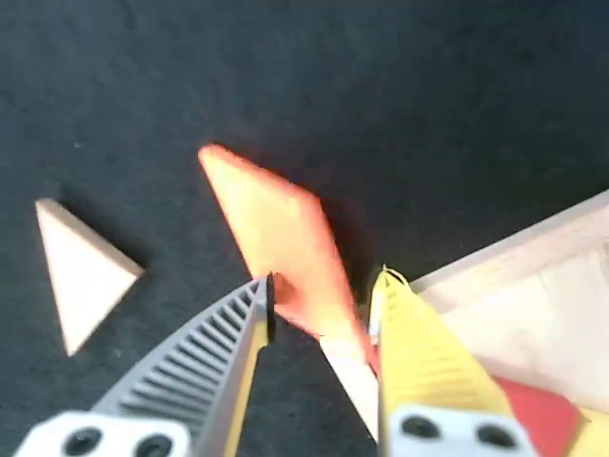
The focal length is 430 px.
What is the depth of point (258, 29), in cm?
10.9
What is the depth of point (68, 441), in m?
0.07
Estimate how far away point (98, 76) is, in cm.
11.3
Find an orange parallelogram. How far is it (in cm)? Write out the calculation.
Location: (281, 243)
Endpoints: (249, 271), (331, 233)
Apparent size = sqrt((331 - 249)^2 + (271 - 233)^2) = 90 px
True size ≈ 2.6 cm
Distance = focal length * true size / apparent size = 430 * 2.6 / 90 = 12.4 cm
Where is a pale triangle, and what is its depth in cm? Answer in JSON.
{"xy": [81, 271], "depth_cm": 12.0}
